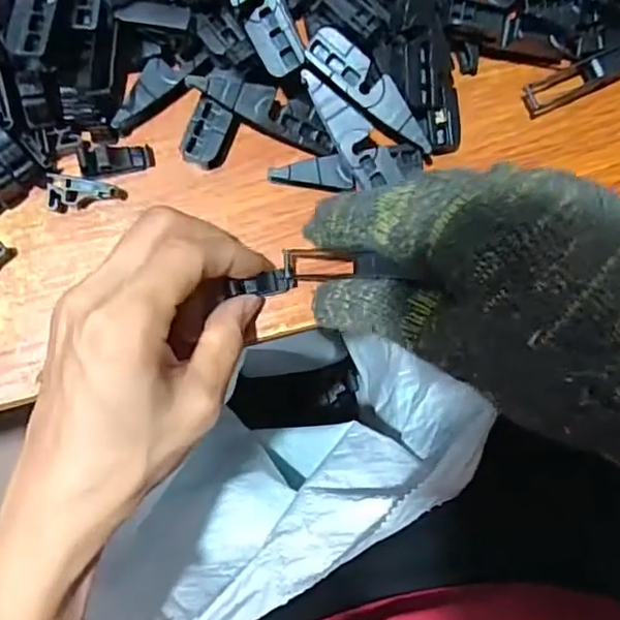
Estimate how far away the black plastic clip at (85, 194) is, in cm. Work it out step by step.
Edge pixels: (46, 193), (126, 193)
Real size: about 3.4 cm
Apparent size = 126 - 46 = 80 px
Focal length: about 610 px
Distance = focal length * real size / apparent size = 610 * 3.4 / 80 = 25.9 cm
